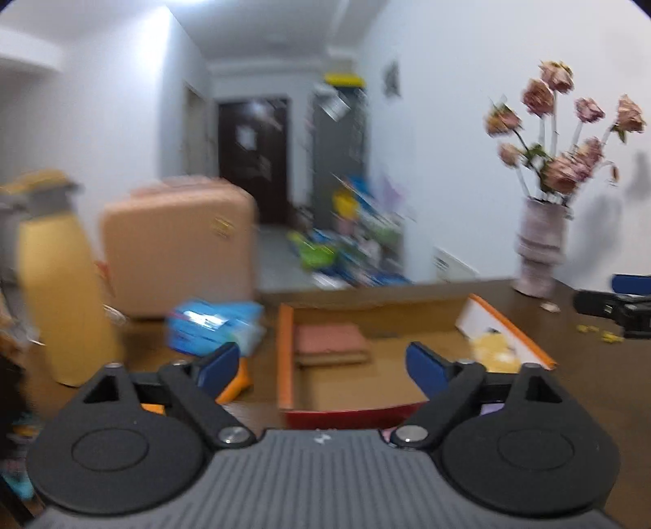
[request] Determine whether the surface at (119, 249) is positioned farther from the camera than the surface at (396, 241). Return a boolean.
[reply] false
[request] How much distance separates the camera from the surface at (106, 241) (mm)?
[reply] ~453 mm
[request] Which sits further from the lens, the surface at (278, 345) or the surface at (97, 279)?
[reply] the surface at (278, 345)
